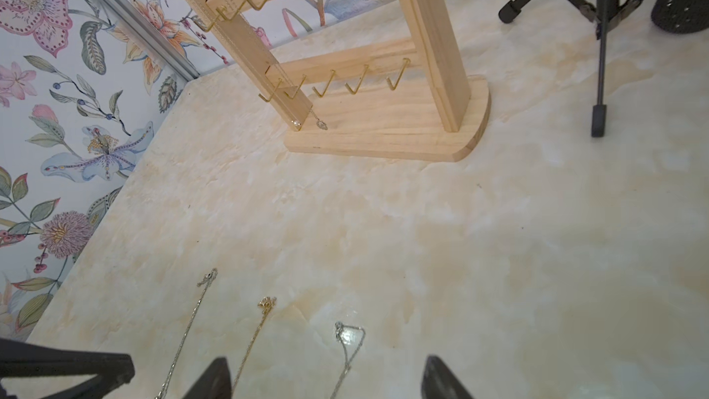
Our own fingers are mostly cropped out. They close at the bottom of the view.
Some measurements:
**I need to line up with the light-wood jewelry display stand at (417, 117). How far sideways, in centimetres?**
Right by 9.0 cm

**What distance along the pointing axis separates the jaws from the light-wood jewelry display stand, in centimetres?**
26.8 cm

